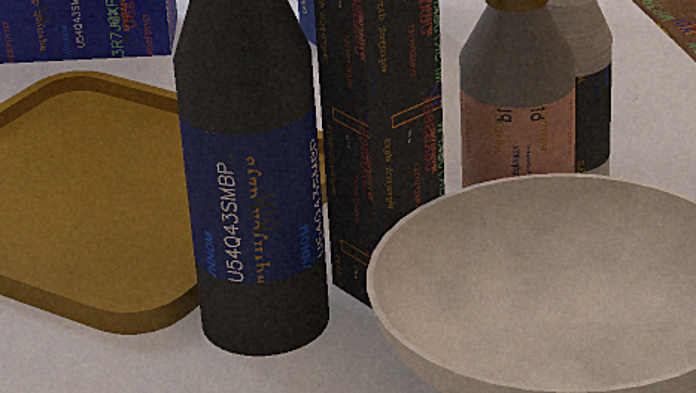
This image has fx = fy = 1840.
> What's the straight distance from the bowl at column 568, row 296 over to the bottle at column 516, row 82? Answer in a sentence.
The distance separating the bowl at column 568, row 296 and the bottle at column 516, row 82 is roughly 4.1 inches.
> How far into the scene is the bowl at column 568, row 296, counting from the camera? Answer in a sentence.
The distance between the lens and the bowl at column 568, row 296 is 33.8 inches.
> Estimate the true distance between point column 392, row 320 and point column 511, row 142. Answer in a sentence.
A straight line from point column 392, row 320 to point column 511, row 142 would be 4.5 inches long.
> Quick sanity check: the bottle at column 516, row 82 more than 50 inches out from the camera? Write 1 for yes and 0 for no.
0
